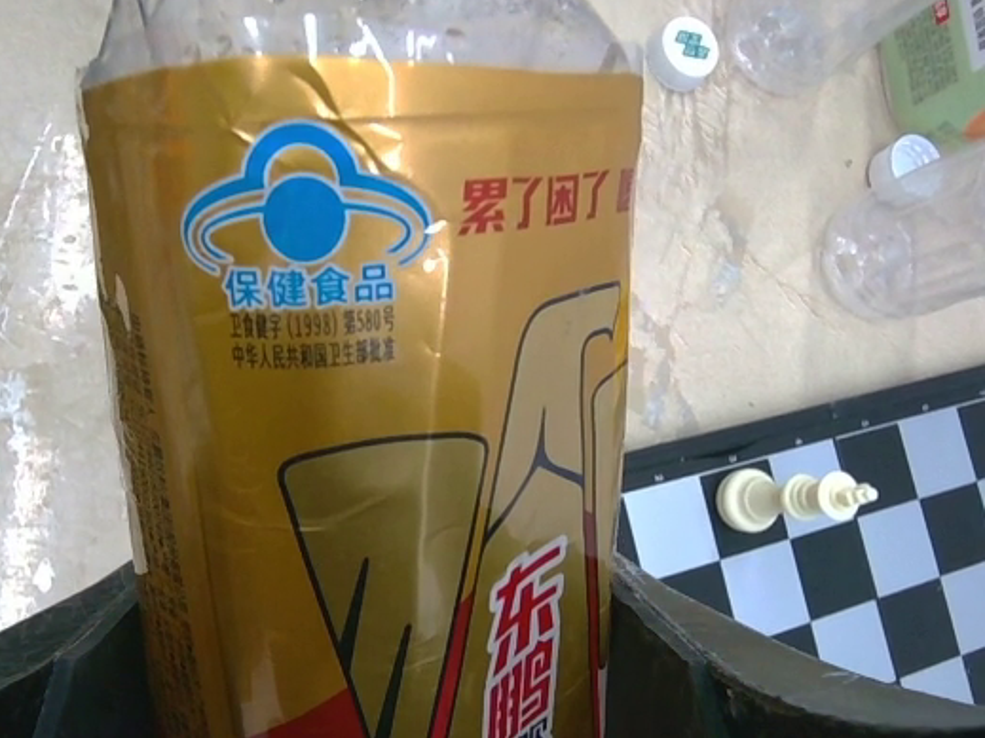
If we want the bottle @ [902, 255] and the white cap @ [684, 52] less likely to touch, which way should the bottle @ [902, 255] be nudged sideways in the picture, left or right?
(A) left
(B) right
B
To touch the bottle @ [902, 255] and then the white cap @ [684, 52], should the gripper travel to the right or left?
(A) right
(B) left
B
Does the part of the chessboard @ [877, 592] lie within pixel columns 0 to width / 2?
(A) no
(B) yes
A
